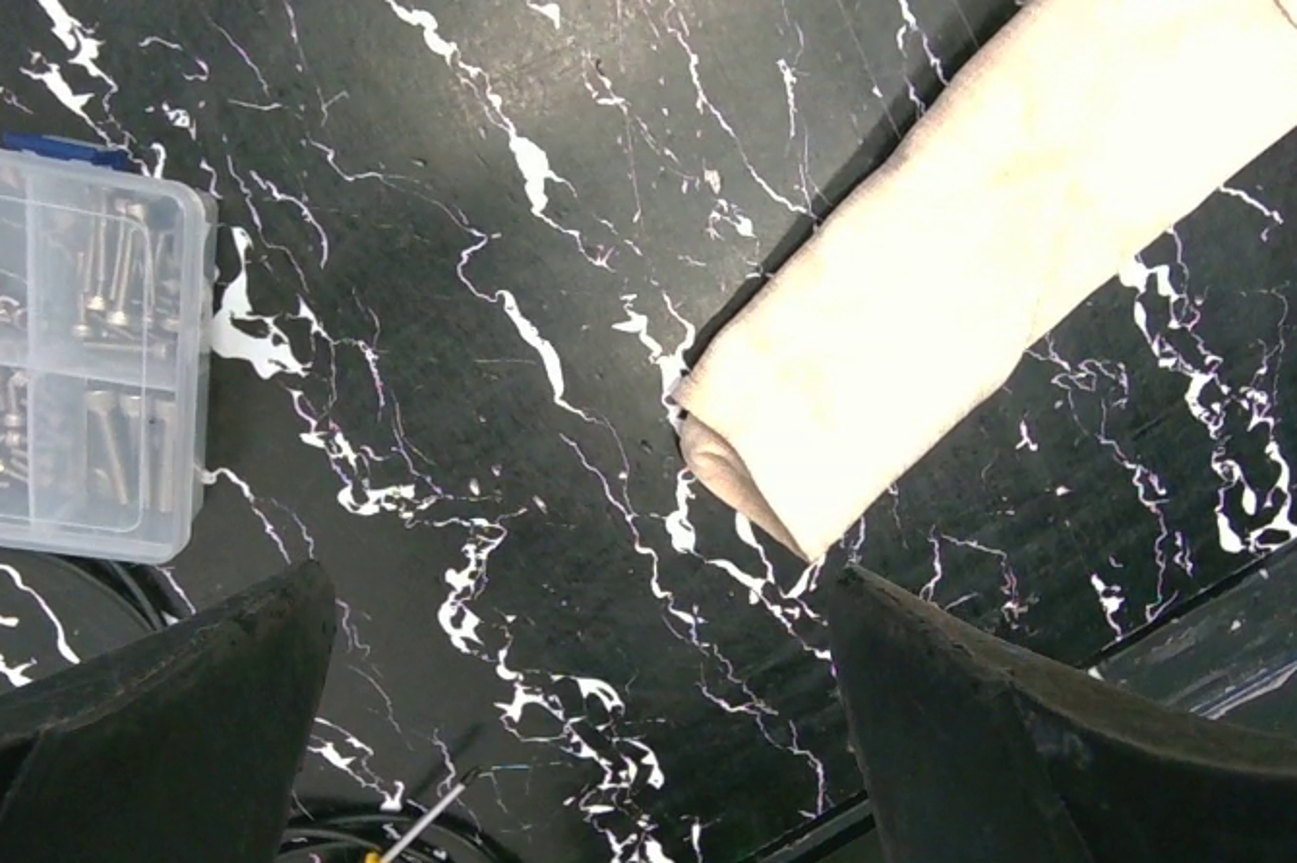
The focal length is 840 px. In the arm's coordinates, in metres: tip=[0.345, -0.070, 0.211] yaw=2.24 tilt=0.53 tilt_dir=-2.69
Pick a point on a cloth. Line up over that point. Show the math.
Cloth: at (1121, 97)
Spot straight below the gripper: (519, 344)
Gap right in the picture: about 0.213 m
Gap up in the picture: about 0.093 m
Picture right, in the arm's axes = (cos(yaw), sin(yaw)) = (cos(2.24), sin(2.24)) = (-0.620, 0.784)
Picture up, in the arm's axes = (-sin(yaw), cos(yaw)) = (-0.784, -0.620)
Move = gap right * picture right + gap up * picture up = 0.213 * (-0.620, 0.784) + 0.093 * (-0.784, -0.620) = (-0.205, 0.109) m
Target = tip + move = (0.345, -0.070) + (-0.205, 0.109) = (0.140, 0.039) m
Length of the move = sqrt((-0.205)^2 + 0.109^2) = 0.232 m
Lined up before moving (within 0.02 m)? 0.232 >= 0.02, so no
